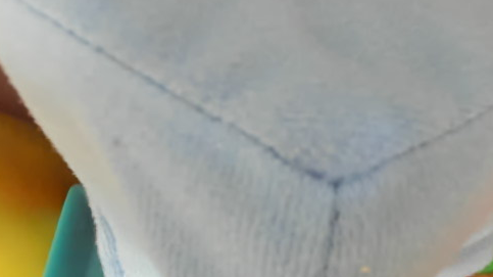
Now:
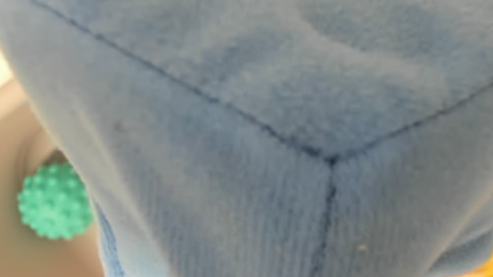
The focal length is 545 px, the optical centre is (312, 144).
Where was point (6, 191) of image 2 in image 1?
out of view
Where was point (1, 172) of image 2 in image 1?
out of view
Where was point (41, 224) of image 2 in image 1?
out of view
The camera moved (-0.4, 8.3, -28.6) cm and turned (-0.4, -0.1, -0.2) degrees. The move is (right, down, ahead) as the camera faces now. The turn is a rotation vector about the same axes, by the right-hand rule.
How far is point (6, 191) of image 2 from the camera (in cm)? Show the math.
Match in image 1: out of view, so can't triangulate
Depth ~ 46.2 cm
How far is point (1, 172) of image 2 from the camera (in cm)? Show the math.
Match in image 1: out of view, so can't triangulate
Depth ~ 45.4 cm
